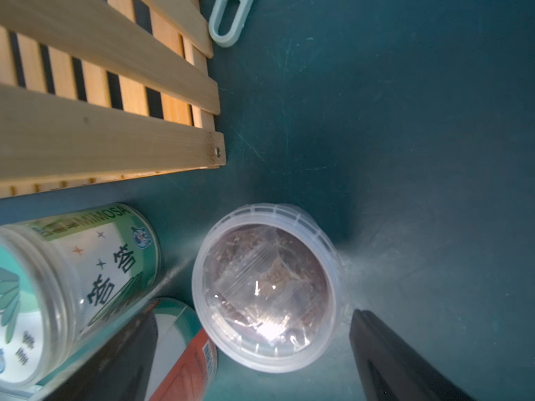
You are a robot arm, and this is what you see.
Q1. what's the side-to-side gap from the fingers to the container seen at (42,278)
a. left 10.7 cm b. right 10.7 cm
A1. a. left 10.7 cm

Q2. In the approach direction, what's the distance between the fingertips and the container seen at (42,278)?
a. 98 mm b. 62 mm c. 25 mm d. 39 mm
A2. c. 25 mm

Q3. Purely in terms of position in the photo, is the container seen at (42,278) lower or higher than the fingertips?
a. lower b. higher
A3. b. higher

